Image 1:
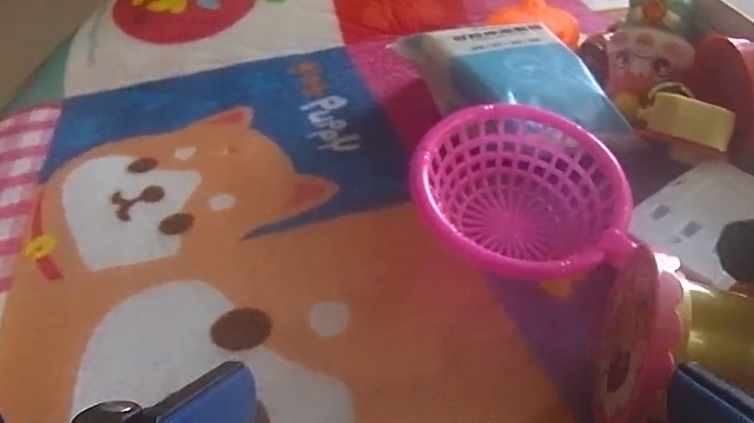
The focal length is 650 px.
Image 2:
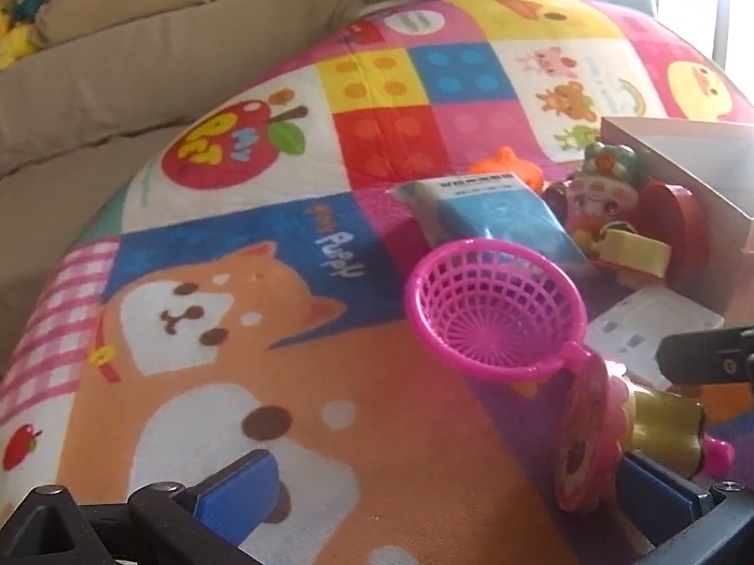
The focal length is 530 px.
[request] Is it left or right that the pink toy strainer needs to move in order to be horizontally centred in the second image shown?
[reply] left
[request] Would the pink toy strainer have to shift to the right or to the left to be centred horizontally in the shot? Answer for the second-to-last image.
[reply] left
